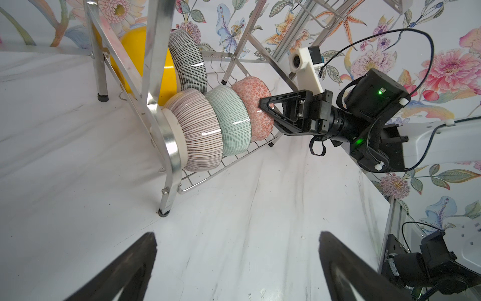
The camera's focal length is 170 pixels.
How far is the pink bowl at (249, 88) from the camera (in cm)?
28.5
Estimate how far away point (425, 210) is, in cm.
60.2
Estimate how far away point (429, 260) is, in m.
0.361
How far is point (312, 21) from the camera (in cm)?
69.4
